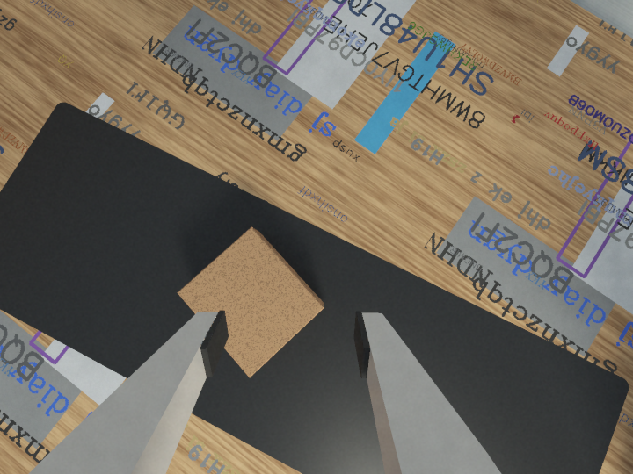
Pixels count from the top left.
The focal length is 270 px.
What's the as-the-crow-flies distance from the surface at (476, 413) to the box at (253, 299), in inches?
About 9.1 inches
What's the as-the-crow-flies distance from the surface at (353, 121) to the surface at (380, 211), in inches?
About 3.9 inches
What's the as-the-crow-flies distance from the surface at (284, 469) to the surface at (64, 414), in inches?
About 8.2 inches
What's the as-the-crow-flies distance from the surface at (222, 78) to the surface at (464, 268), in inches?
About 12.4 inches
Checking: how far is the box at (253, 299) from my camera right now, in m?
About 0.225 meters
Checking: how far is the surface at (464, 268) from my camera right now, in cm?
About 26.3 centimeters
